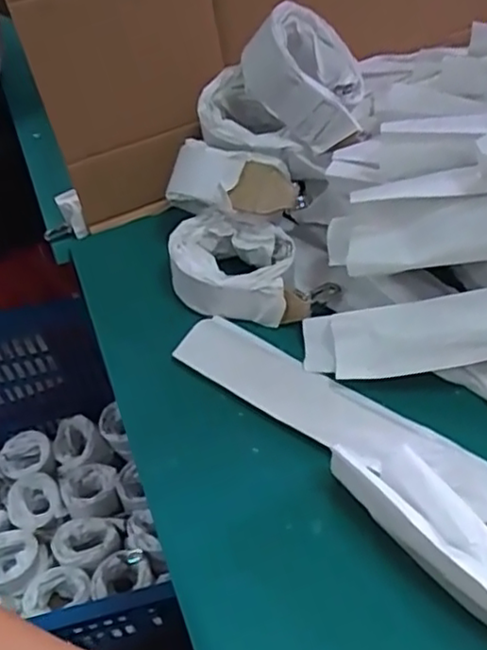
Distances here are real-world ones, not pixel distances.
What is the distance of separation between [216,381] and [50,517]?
744 mm

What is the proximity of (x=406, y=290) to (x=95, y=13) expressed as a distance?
14.08 inches

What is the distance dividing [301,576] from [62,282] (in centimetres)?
72.8

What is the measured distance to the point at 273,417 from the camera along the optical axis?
0.468m

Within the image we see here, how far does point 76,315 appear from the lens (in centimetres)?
104.6

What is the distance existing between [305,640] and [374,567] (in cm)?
6.3

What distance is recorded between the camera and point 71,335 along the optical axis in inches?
41.56

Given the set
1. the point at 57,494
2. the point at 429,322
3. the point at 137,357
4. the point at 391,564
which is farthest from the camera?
the point at 57,494

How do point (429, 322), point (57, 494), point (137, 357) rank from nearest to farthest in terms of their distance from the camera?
point (429, 322)
point (137, 357)
point (57, 494)

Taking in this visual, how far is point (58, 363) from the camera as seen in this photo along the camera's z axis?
3.594ft

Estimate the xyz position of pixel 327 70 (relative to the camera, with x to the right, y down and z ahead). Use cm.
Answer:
(6.9, -20.8, 53.0)

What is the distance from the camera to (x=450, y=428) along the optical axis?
18.42 inches

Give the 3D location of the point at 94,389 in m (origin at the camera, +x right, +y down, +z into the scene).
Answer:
(-0.279, 0.122, 1.200)

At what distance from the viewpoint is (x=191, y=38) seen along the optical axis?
0.665 meters

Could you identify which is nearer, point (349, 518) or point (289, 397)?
point (349, 518)

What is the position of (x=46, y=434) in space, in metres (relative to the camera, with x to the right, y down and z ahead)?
(-0.377, 0.210, 1.225)

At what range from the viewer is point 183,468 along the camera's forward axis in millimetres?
467

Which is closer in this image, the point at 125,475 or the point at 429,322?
the point at 429,322

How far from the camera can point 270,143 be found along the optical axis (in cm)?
54.0

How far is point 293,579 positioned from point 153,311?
25.6 cm

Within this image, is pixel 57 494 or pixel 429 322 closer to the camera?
pixel 429 322

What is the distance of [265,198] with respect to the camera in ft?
1.684

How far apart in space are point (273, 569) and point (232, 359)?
15.8cm
